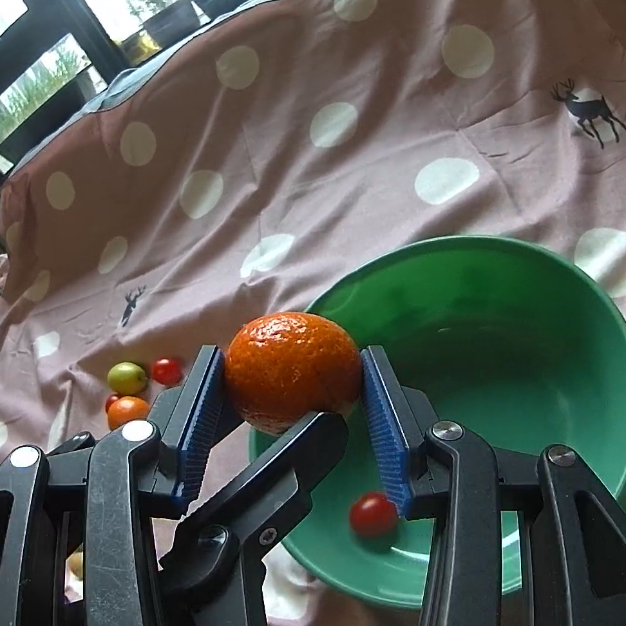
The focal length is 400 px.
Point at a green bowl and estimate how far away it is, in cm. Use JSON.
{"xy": [520, 351], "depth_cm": 22.4}
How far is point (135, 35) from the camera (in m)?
1.085
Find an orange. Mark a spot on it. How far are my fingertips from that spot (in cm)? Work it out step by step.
Where the fingertips would meet: at (298, 364), depth ≈ 12.9 cm
Orange: at (290, 366), depth ≈ 10.1 cm
Ahead = object depth - fingertip depth = 10.1 - 12.9 = -2.8 cm
Right of the fingertips ≈ -0.2 cm
Down from the fingertips ≈ -0.7 cm
Total distance = √(ahead² + right² + down²) = √((-2.8)² + (-0.2)² + (-0.7)²) = 2.9 cm
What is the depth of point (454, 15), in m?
0.398
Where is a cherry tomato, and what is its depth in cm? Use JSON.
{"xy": [373, 514], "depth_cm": 18.7}
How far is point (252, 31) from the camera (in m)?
0.520
